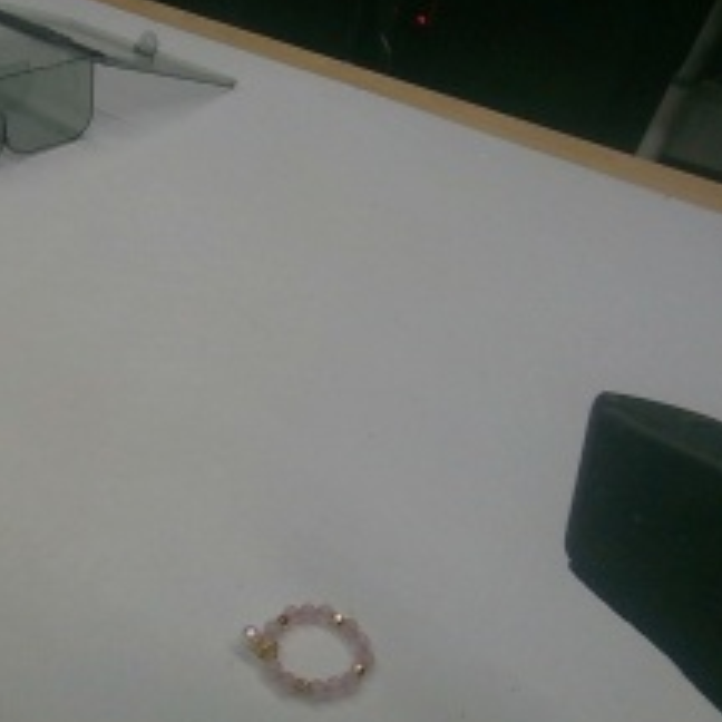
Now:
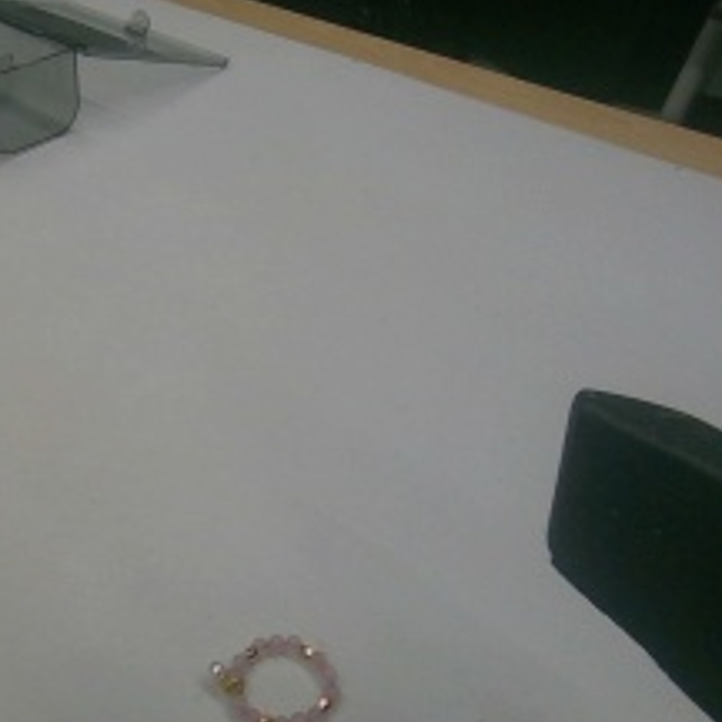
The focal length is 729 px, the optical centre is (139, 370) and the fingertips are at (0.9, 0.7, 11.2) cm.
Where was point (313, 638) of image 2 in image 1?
[342, 609]
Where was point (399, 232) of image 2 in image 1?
[407, 244]
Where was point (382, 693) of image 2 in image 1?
[413, 664]
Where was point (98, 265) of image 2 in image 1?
[114, 260]
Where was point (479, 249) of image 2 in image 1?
[486, 261]
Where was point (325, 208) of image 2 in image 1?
[335, 219]
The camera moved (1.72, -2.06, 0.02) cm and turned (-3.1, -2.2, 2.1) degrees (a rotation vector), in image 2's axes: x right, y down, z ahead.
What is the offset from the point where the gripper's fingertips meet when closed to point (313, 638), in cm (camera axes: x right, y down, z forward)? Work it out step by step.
Same point in image 1: (342, 609)
Lens distortion: small
Without the rotation = (342, 609) rotated by (3.1, 2.2, -2.1) degrees = (377, 561)
Disparity in y = 561 - 638 = -77 px
Pixels from centre = 561 - 370 = 191 px
Depth = (focal length * move down - pixels from centre * move ahead) / disparity = (729 * (-2.06) - 191 * 0.02) / (-77) = (-1501.74 - 3.82) / (-77) = -1505.56 / (-77) = 19.6 cm
Right of the camera = (x - centre x) * depth / focal length = (313 - 139) * 19.6 / 729 = 4.7 cm
Down from the camera = (y - centre y) * depth / focal length = (638 - 370) * 19.6 / 729 = 7.2 cm
From the fingertips = (right, down, depth) - fingertips = (4.7, 7.2, 19.6) - (0.9, 0.7, 11.2) = (3.8, 6.5, 8.4) cm
If I closed now, would that point be between the fingertips? no
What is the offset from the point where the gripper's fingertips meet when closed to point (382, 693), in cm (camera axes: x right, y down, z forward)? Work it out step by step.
Same point in image 1: (413, 664)
Lens distortion: small
Without the rotation = (413, 664) rotated by (3.1, 2.2, -2.1) degrees = (450, 613)
Disparity in y = 613 - 693 = -80 px
Pixels from centre = 613 - 370 = 243 px
Depth = (focal length * move down - pixels from centre * move ahead) / disparity = (729 * (-2.06) - 243 * 0.02) / (-80) = (-1501.74 - 4.86) / (-80) = -1506.6 / (-80) = 18.8 cm
Right of the camera = (x - centre x) * depth / focal length = (382 - 139) * 18.8 / 729 = 6.3 cm
Down from the camera = (y - centre y) * depth / focal length = (693 - 370) * 18.8 / 729 = 8.3 cm
From the fingertips = (right, down, depth) - fingertips = (6.3, 8.3, 18.8) - (0.9, 0.7, 11.2) = (5.4, 7.6, 7.6) cm
If I closed now, would that point be between the fingertips? no
